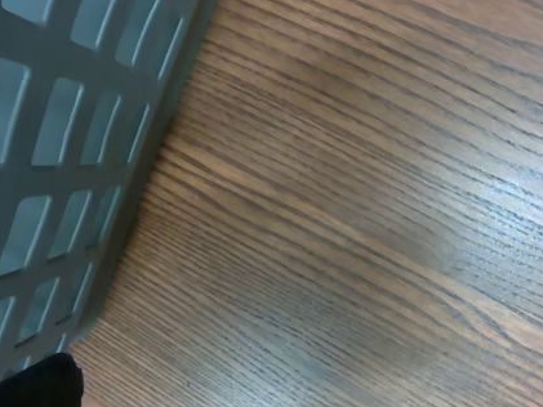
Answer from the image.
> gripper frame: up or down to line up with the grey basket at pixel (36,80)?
up
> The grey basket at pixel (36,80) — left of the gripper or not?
Yes
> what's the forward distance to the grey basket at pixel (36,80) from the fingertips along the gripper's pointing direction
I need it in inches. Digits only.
2.3
